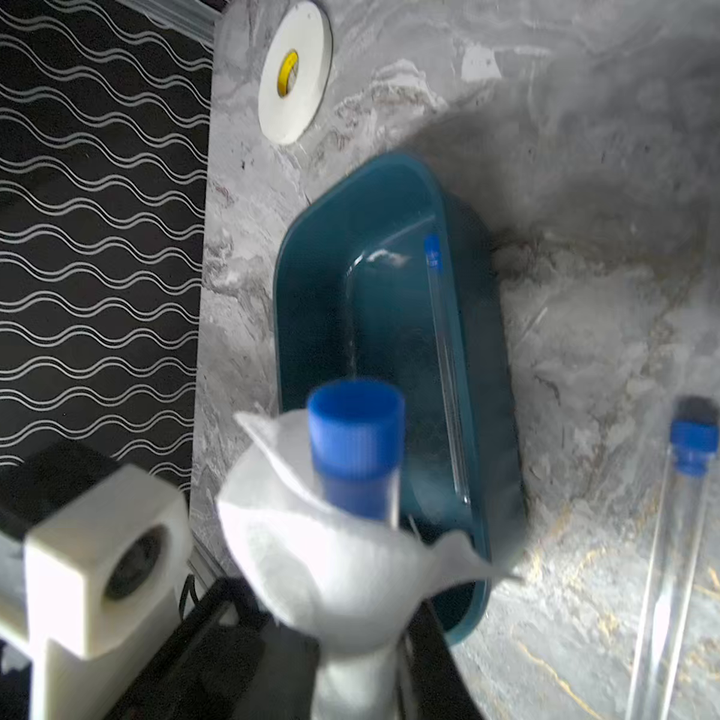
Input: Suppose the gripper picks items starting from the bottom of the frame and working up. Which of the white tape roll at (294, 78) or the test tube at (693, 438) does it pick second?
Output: the white tape roll
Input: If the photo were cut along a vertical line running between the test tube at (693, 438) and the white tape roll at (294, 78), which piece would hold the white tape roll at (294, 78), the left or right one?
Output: left
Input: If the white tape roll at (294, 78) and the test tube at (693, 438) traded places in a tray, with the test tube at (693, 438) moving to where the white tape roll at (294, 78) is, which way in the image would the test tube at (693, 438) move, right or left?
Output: left
